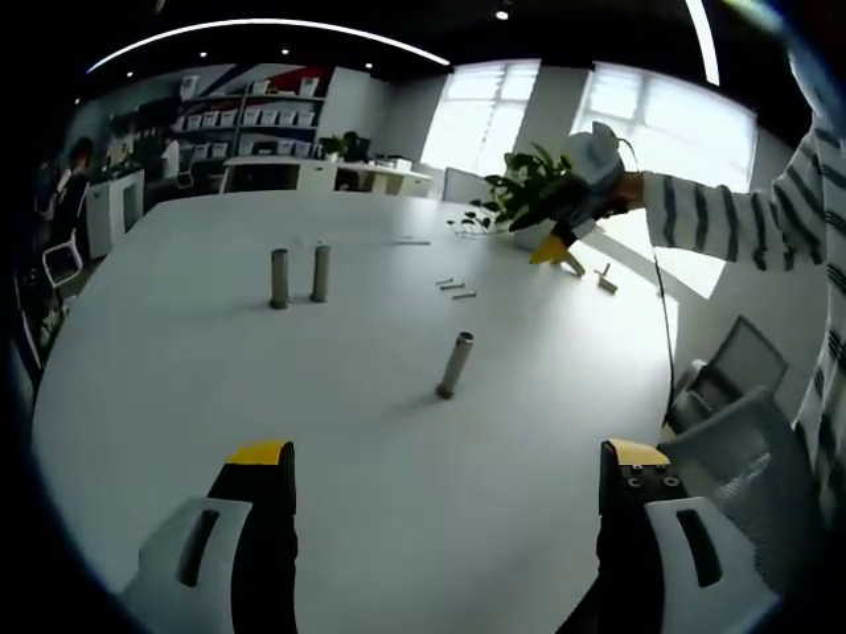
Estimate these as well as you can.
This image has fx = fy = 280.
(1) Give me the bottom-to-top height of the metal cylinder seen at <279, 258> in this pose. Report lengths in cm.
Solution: 6.2
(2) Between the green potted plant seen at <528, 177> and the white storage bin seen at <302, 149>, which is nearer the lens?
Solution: green potted plant
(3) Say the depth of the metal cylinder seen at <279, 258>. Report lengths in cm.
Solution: 25.0
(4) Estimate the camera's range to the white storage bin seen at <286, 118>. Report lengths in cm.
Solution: 309.5
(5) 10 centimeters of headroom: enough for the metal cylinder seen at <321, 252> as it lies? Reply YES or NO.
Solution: YES.
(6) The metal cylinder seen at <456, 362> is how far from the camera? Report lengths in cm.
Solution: 22.5
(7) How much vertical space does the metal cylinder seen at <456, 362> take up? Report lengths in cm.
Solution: 6.2
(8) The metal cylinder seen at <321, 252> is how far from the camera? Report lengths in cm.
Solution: 28.0
